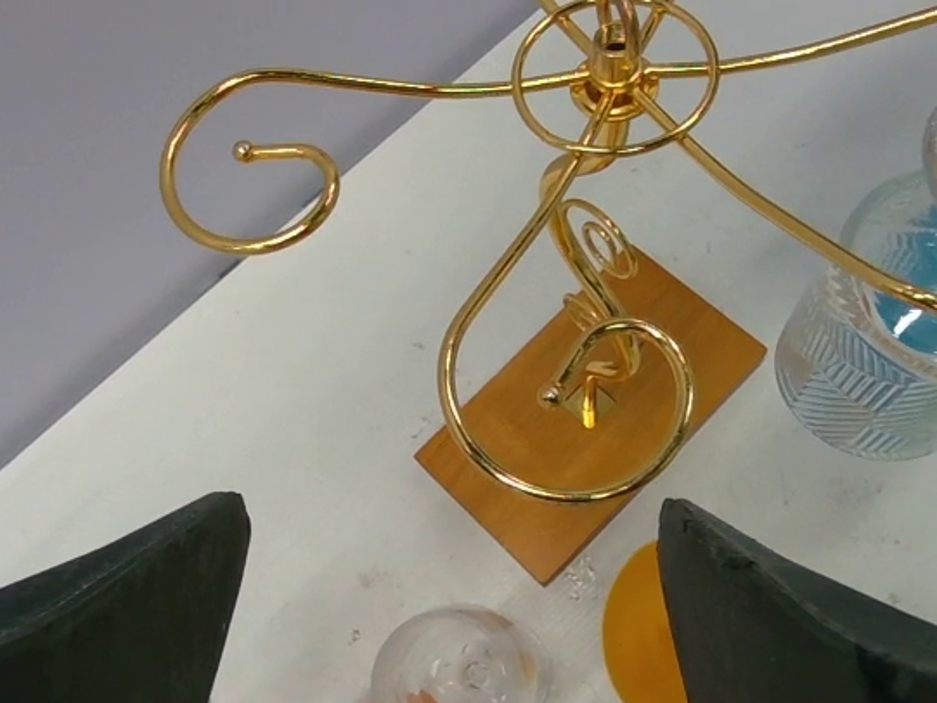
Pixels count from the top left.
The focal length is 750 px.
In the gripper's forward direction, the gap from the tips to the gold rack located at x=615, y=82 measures 0.121 m.
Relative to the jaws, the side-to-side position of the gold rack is 0.042 m right.
